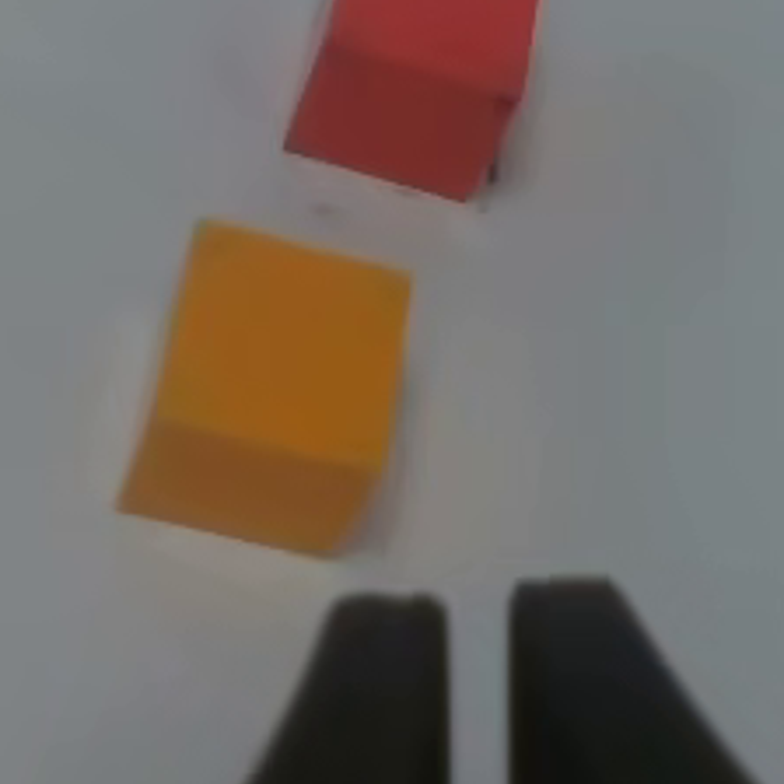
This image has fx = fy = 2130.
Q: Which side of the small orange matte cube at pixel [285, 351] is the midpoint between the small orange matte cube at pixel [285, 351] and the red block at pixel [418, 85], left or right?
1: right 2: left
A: 1
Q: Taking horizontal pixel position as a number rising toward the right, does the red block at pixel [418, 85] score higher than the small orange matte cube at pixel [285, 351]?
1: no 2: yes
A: 2
